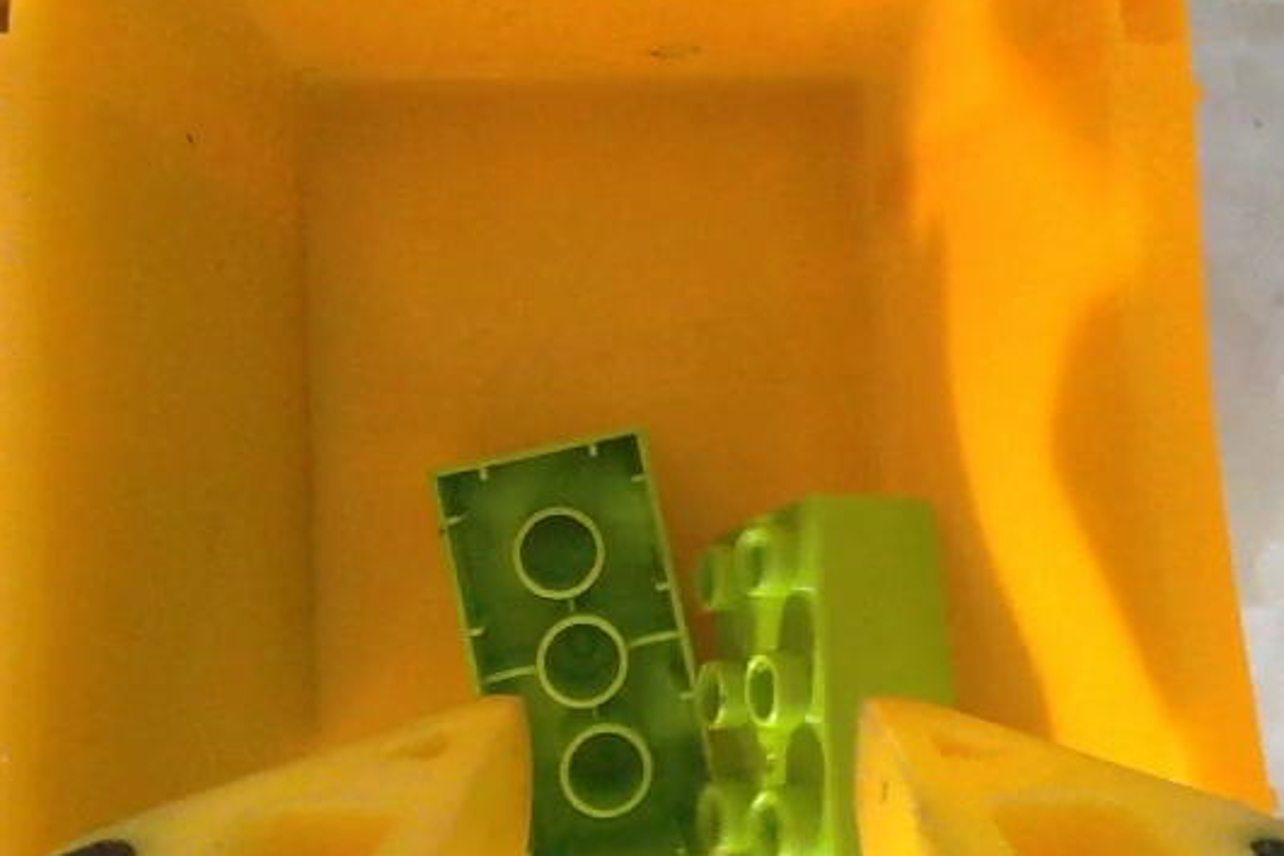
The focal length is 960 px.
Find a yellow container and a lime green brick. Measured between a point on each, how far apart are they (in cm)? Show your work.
Yellow container: at (385, 139), depth: about 16.1 cm
Lime green brick: at (557, 550), depth: about 14.0 cm
Offset across the image: about 7.4 cm
Depth offset = 16.1 - 14.0 = 2.1 cm
Straight-line distance = sqrt(offset across the image^2 + depth offset^2) = sqrt(7.4^2 + 2.1^2) = 7.7 cm
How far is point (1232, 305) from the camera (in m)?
0.18
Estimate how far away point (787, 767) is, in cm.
12.1
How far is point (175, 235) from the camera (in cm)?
11.0
